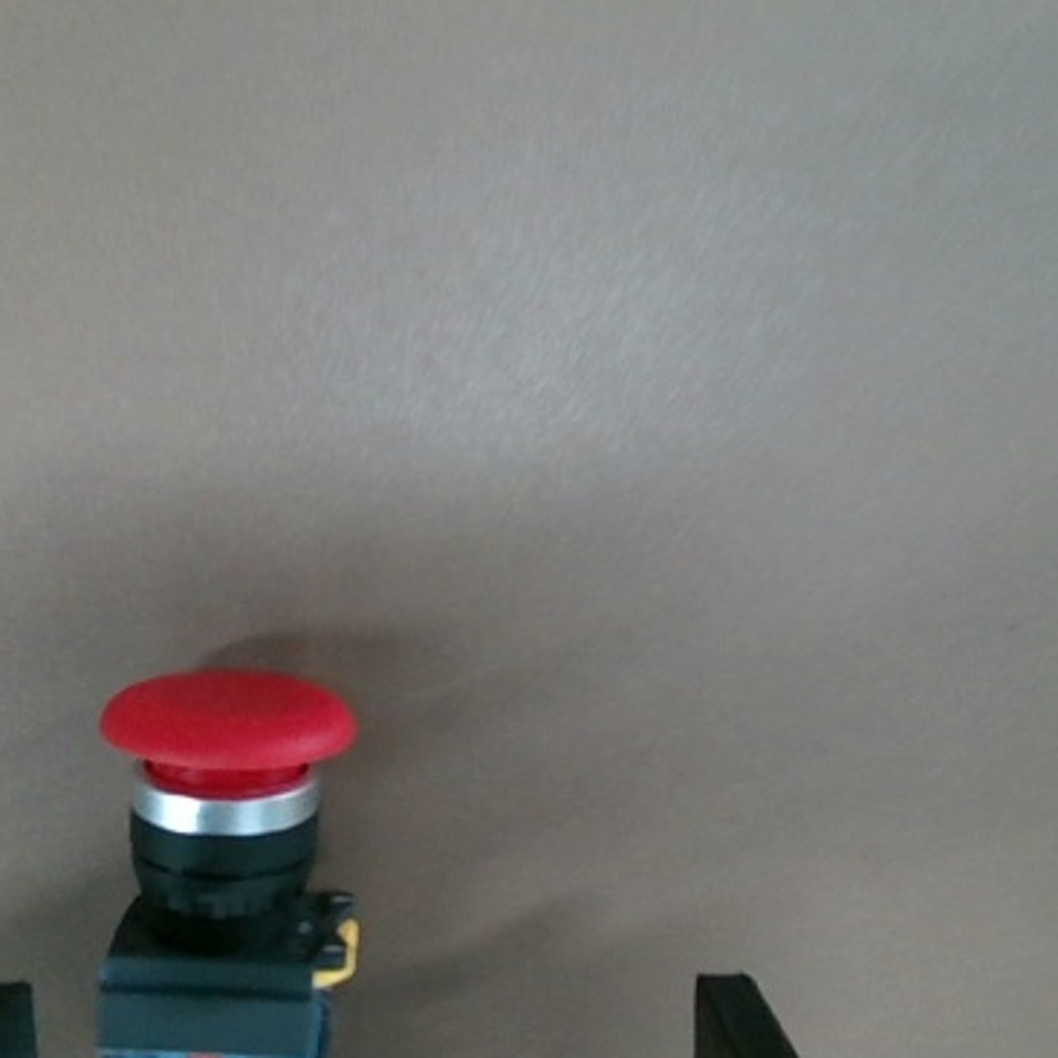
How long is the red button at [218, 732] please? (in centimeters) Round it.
4 cm
